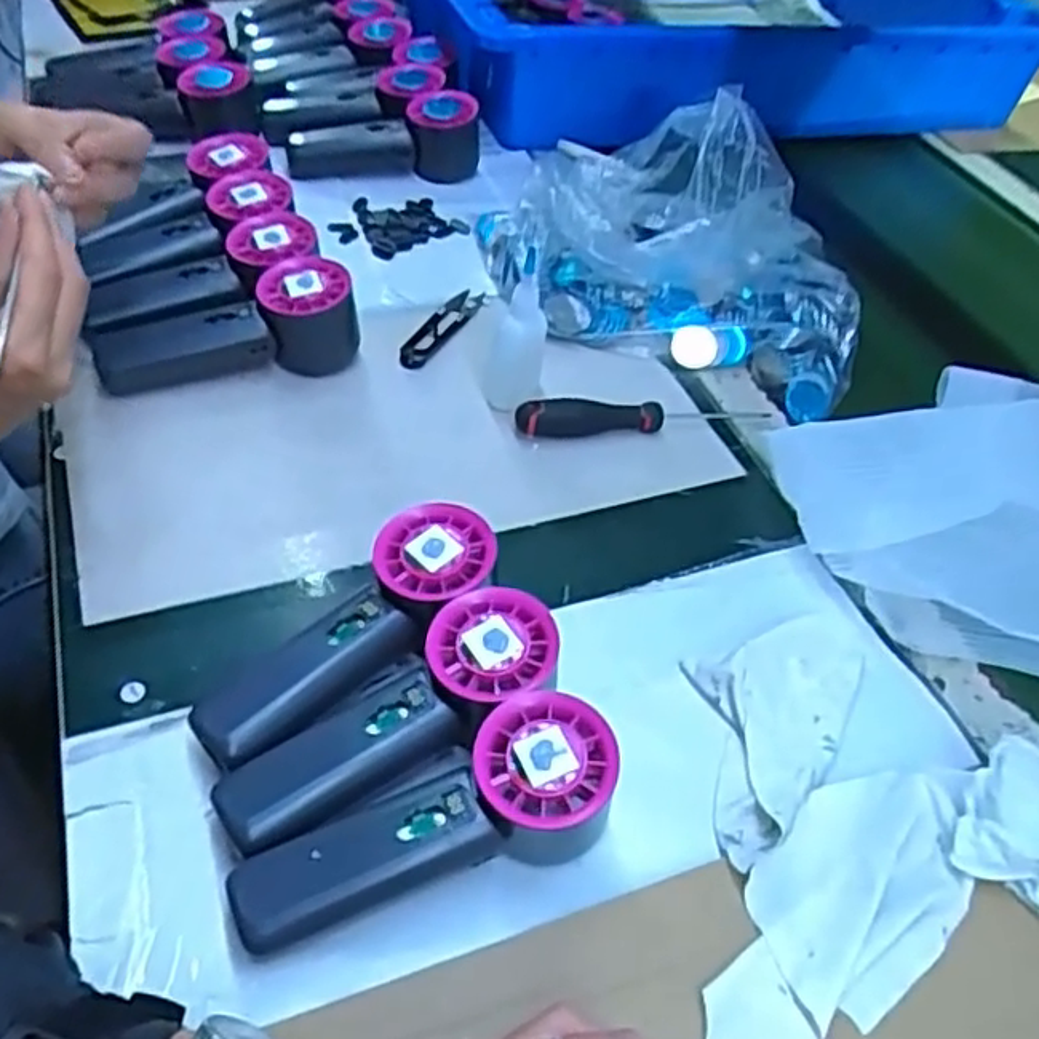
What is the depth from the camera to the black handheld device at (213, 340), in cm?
57.7
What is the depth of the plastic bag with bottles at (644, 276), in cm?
66.6
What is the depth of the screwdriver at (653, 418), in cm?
58.3
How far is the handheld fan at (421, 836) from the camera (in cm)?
37.3
